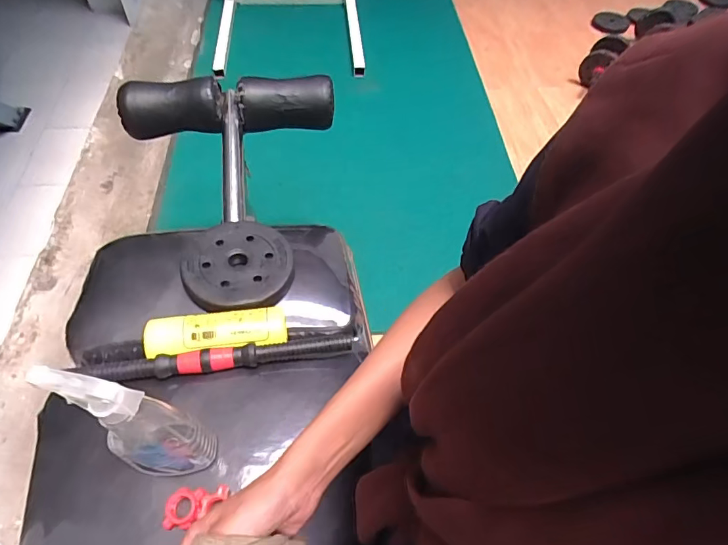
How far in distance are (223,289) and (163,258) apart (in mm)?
146

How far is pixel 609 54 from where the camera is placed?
2318 millimetres

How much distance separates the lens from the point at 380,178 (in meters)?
1.803

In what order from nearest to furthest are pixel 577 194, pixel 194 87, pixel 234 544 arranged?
pixel 577 194 < pixel 234 544 < pixel 194 87

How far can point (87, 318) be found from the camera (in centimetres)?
70.8

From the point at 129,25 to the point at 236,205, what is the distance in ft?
6.219

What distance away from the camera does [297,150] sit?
4.612 ft

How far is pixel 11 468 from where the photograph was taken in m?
1.069

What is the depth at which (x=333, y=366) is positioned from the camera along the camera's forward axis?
0.654 meters

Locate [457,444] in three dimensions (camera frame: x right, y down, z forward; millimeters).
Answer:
(46, 86, 233)

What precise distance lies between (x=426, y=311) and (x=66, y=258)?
1.419 metres

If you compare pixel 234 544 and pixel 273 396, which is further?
pixel 273 396

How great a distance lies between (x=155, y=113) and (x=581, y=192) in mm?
1087

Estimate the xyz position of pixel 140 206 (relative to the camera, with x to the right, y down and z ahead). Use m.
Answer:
(-0.746, -0.220, 1.506)

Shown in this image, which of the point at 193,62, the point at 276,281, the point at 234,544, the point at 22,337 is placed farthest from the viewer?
the point at 193,62

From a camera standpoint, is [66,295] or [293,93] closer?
[293,93]

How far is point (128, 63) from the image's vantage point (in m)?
1.838

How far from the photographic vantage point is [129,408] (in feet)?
1.245

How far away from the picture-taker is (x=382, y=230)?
182.7 centimetres

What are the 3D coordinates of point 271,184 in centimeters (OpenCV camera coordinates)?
(-30.0, -28.1, 146.5)

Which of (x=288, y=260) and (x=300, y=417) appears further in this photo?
(x=288, y=260)

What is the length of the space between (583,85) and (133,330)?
2535mm

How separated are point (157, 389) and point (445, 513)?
18.81 inches
